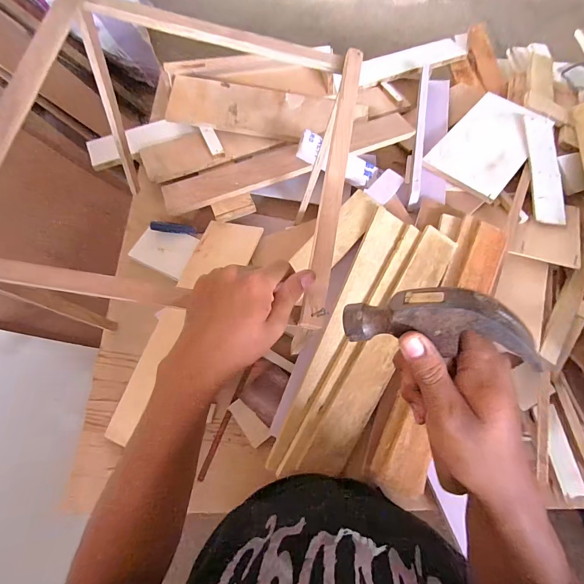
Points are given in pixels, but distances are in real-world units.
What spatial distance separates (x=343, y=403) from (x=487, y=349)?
42.3 cm

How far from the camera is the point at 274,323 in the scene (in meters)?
0.30

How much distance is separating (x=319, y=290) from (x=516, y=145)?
82.9 centimetres

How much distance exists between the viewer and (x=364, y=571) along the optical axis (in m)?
0.33

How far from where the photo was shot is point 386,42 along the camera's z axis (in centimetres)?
214.0

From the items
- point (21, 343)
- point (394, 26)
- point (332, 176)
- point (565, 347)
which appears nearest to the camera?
point (332, 176)

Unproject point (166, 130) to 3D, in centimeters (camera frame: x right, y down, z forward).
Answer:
(-32.2, -41.5, 84.5)

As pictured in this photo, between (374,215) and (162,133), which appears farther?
(162,133)

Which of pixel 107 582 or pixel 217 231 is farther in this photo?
pixel 217 231

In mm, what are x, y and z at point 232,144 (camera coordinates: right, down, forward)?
(-156, -387, 860)

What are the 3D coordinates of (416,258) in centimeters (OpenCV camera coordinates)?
(25.6, -6.9, 68.0)

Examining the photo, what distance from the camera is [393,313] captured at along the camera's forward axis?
9.31 inches

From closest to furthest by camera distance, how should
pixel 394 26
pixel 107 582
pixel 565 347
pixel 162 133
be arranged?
pixel 107 582 → pixel 565 347 → pixel 162 133 → pixel 394 26

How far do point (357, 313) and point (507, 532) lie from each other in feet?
0.62

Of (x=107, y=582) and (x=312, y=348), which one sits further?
(x=312, y=348)

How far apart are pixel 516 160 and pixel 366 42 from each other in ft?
6.14

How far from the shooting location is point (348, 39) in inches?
85.14

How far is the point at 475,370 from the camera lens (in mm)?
228

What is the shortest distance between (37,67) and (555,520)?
108.5 cm

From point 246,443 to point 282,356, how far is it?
181 millimetres

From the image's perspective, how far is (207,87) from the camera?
88.6 cm

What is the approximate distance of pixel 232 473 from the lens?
624mm

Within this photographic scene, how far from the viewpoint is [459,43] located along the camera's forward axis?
107.1cm
